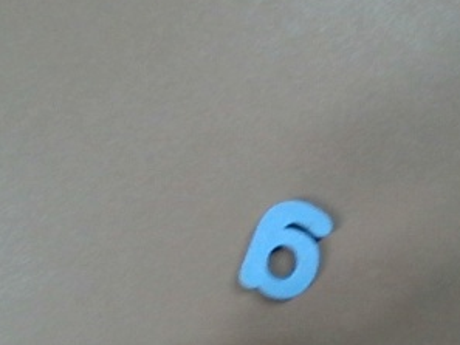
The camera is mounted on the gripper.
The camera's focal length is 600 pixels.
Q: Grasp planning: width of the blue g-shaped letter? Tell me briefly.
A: The width across the blue g-shaped letter works out to 2.3 centimetres.
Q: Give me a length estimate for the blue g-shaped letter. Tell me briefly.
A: Physically, the blue g-shaped letter is about 3.3 centimetres in length.
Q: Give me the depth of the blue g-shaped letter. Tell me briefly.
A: Seen from the camera, the blue g-shaped letter lies at a depth of 20.0 centimetres.
